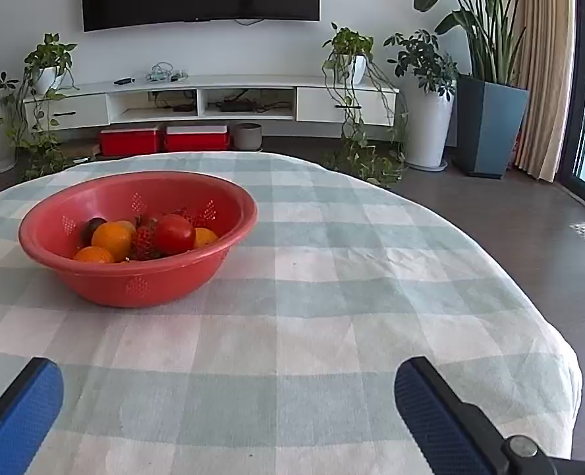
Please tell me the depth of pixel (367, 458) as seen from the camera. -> It's 189 millimetres away.
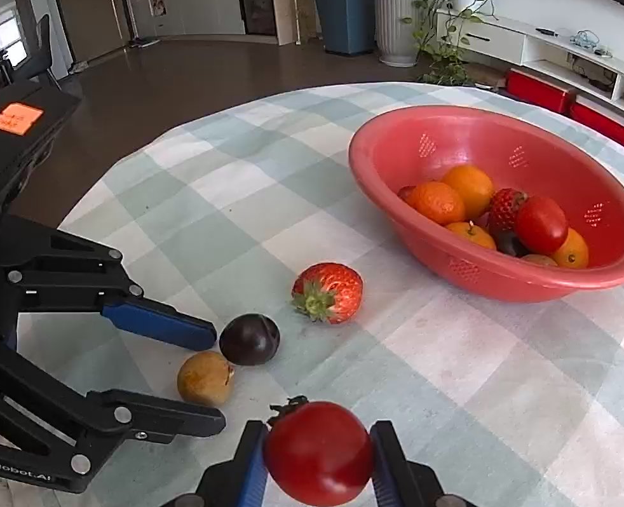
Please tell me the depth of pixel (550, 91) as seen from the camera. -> It's 1646 millimetres away.
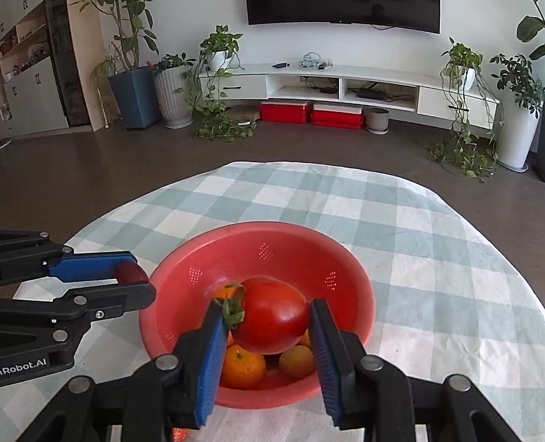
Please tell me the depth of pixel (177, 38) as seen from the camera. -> It's 2081 millimetres away.
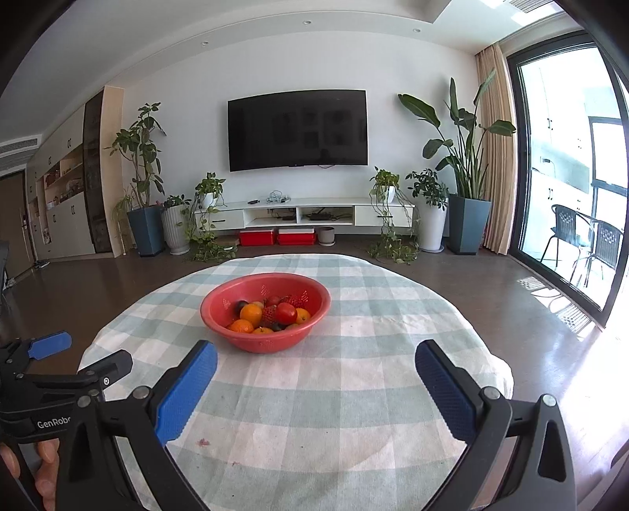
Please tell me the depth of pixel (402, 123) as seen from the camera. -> It's 1887 millimetres away.
